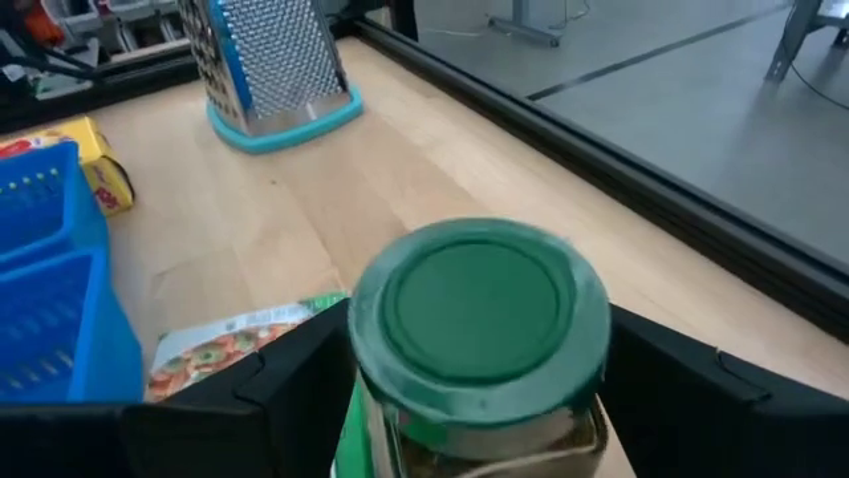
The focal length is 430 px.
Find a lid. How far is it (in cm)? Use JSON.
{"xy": [479, 324], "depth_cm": 7.0}
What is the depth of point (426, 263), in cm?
8.0
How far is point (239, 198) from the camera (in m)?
0.293
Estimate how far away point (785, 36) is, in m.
1.925
